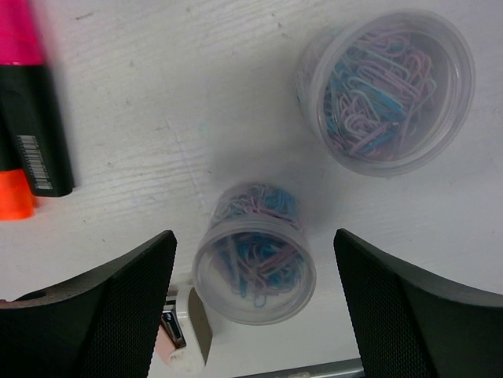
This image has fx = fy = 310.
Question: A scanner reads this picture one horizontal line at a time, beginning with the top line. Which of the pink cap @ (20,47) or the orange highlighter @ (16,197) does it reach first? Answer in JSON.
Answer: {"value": "the pink cap"}

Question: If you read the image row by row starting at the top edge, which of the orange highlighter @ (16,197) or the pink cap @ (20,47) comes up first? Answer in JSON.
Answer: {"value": "the pink cap"}

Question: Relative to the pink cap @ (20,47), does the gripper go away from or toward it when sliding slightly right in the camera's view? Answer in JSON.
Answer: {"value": "away from"}

